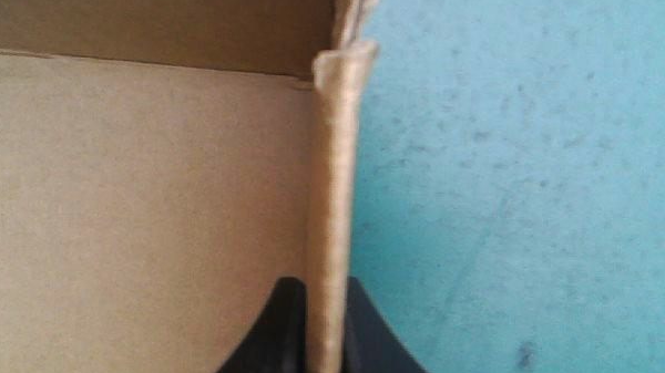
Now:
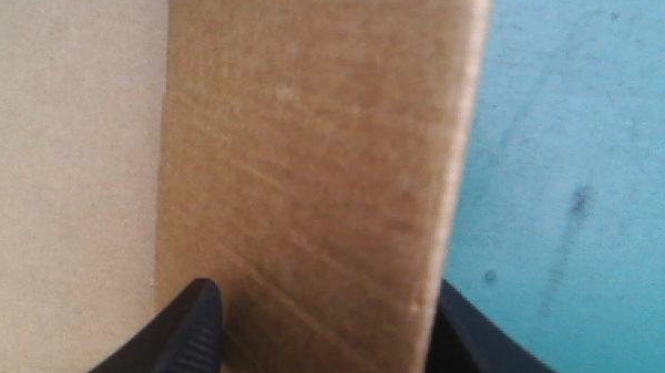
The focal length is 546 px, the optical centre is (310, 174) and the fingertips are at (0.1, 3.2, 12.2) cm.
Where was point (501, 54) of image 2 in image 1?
[441, 219]
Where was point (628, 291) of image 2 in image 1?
out of view
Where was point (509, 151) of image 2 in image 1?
[455, 308]
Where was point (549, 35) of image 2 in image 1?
[484, 201]
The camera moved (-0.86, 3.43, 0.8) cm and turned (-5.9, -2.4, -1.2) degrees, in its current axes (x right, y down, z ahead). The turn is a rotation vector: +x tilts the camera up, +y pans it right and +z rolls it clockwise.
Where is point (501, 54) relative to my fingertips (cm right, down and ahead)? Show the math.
Match in image 1: (441, 219)
Lens distortion: small
Without the rotation = (441, 219) rotated by (5.9, 2.4, 1.2) degrees = (465, 166)
Parallax in y = 166 − 54 = 112 px
Pixels from centre = 166 − 174 = -8 px
Depth = (focal length × move down − pixels from centre × move ahead) / parallax = (546 × 3.43 − (-8) × 0.8) / 112 = (1872.78 − (-6.4)) / 112 = 1879.18 / 112 = 16.8 cm
Right of the camera = (x − centre x) × depth / focal length = (501 − 310) × 16.8 / 546 = 5.9 cm
Down from the camera = (y − centre y) × depth / focal length = (54 − 174) × 16.8 / 546 = -3.7 cm
From the fingertips = (right, down, depth) − fingertips = (5.9, -3.7, 16.8) − (0.1, 3.2, 12.2) = (5.8, -6.9, 4.6) cm
If I closed now, would that point be between the fingertips? no
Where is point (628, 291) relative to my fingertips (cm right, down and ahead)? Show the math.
Match in image 1: out of view, so can't triangulate
Depth ≈ 18.2 cm
Right of the camera = (x − centre x) × depth / focal length = (628 − 310) × 18.2 / 546 = 10.6 cm
Down from the camera = (y − centre y) × depth / focal length = (291 − 174) × 18.2 / 546 = 3.9 cm
From the fingertips = (right, down, depth) − fingertips = (10.6, 3.9, 18.2) − (0.1, 3.2, 12.2) = (10.5, 0.7, 6.0) cm
If I closed now, would that point be between the fingertips? no
